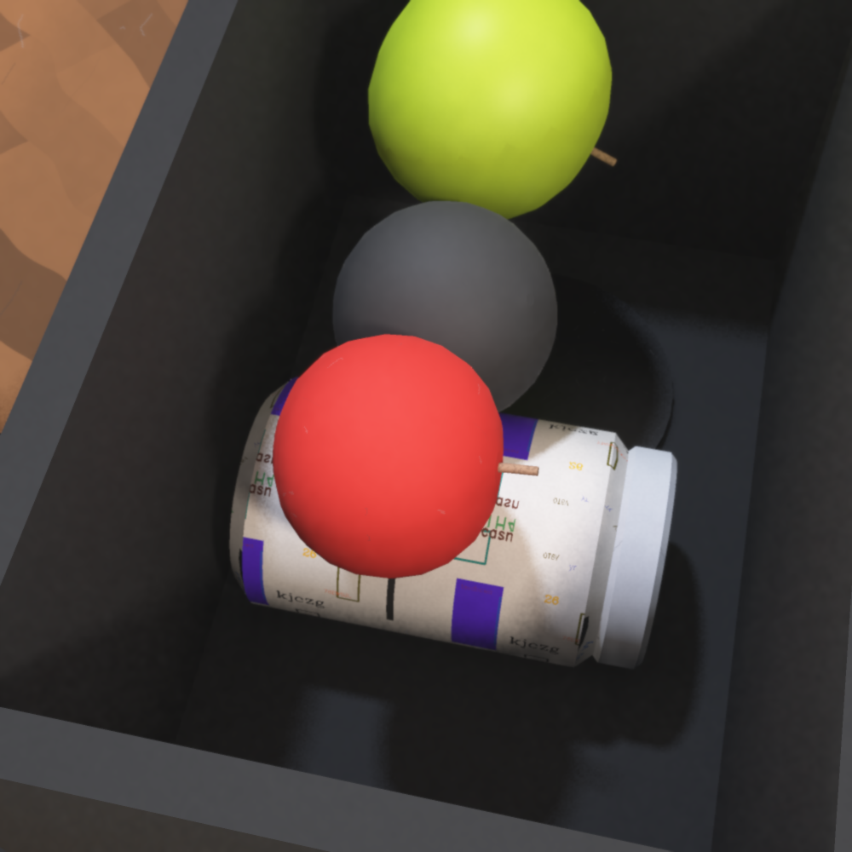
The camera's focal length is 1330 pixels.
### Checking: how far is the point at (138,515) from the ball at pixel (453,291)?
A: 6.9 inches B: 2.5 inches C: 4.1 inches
C

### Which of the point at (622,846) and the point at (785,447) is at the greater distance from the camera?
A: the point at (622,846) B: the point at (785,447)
B

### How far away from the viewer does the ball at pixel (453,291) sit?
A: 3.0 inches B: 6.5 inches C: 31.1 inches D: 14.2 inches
D

